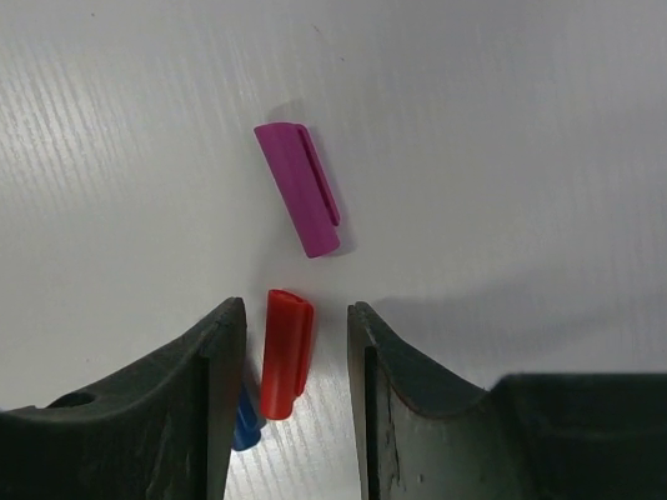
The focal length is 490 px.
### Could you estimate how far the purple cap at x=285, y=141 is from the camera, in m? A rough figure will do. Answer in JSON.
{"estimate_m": 0.14}

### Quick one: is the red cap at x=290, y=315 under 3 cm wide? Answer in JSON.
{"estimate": true}

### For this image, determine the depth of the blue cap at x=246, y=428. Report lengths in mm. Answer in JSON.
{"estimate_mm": 161}

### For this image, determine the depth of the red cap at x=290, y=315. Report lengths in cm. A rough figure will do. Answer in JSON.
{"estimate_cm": 15}

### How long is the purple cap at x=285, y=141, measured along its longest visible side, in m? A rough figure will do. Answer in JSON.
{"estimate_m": 0.04}

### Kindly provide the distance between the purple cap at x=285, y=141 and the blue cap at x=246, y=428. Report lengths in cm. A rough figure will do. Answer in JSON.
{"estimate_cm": 9}

